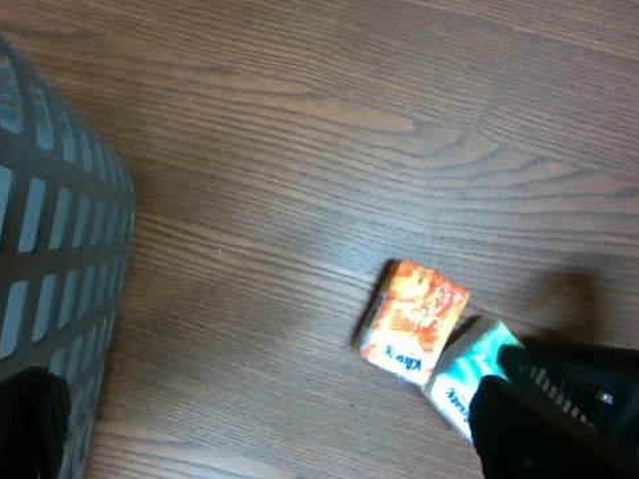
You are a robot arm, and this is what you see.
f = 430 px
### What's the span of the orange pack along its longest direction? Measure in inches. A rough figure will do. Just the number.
3

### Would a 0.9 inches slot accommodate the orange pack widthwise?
no

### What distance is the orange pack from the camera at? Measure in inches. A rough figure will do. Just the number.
12

